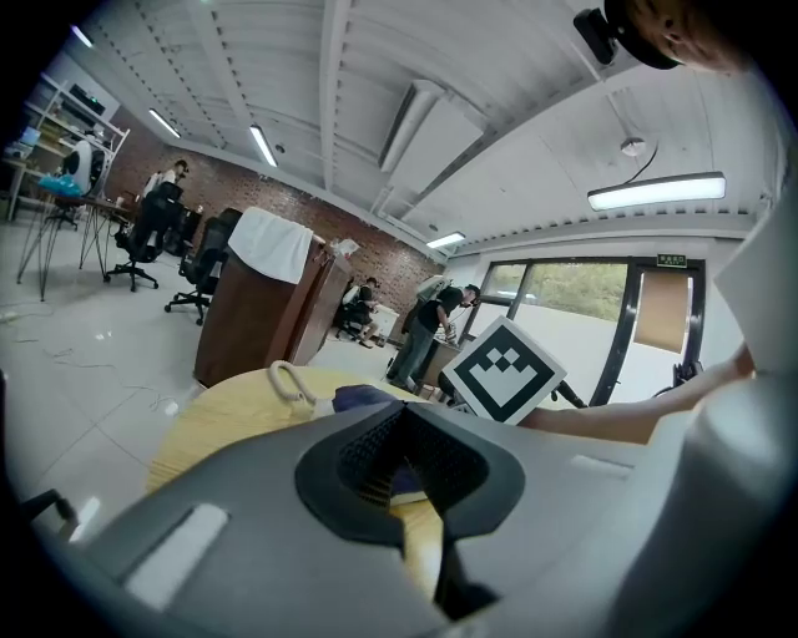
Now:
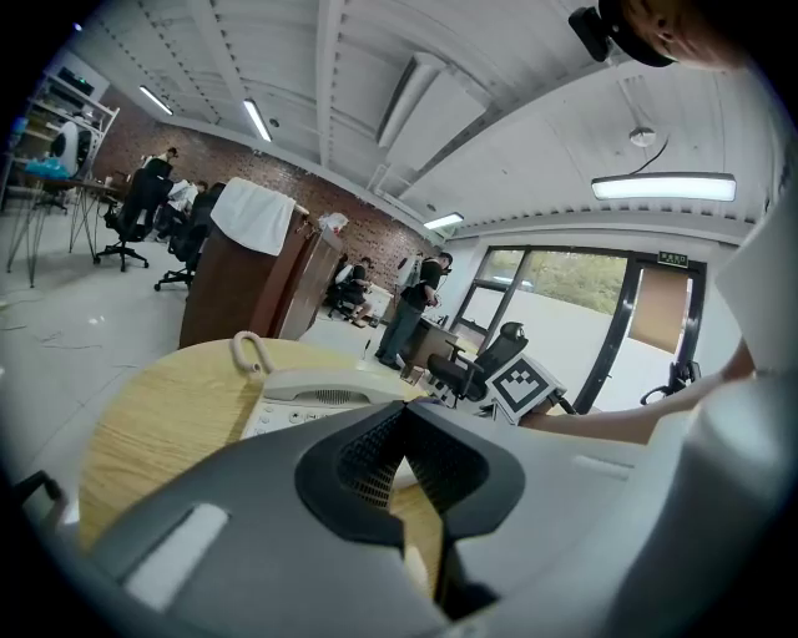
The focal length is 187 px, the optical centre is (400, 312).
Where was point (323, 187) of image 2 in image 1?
[328, 211]
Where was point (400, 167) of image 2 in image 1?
[403, 190]
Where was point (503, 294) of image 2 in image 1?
[508, 308]
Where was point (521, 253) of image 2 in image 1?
[523, 267]
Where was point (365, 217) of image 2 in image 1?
[370, 239]
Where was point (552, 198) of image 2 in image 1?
[551, 212]
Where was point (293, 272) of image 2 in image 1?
[308, 297]
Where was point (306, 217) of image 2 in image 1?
[322, 246]
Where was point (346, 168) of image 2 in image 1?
[349, 192]
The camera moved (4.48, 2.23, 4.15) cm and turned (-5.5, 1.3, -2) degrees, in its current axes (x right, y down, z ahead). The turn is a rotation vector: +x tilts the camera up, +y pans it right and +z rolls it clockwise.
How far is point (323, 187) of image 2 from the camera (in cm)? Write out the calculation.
In image 1: (328, 211)
Lens distortion: too large to triangulate
Depth by eye ≈ 346.8 cm
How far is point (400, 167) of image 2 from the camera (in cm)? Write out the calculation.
In image 1: (403, 190)
Lens distortion: too large to triangulate
Depth by eye ≈ 262.8 cm
